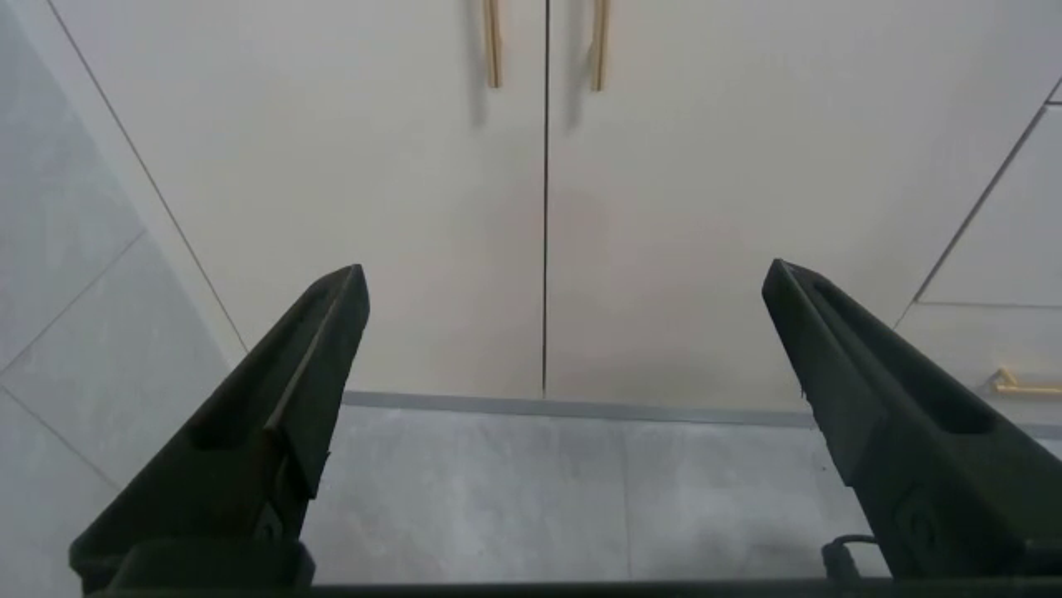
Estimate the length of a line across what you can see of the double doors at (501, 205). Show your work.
Real span ≈ 78.7 cm
Edges: (168, 205), (973, 205)
Apparent span = 973 − 168 = 805 px
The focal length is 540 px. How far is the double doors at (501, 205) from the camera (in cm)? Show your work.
Distance from the camera = focal length × real span ÷ apparent span = 540 × 78.7 ÷ 805 = 52.8 cm
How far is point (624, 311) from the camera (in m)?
0.605
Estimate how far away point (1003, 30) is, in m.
0.388
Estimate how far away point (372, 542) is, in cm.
69.9
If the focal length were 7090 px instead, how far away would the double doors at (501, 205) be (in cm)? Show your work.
Distance from the camera = focal length × real span ÷ apparent span = 7090 × 78.7 ÷ 805 = 693.1 cm
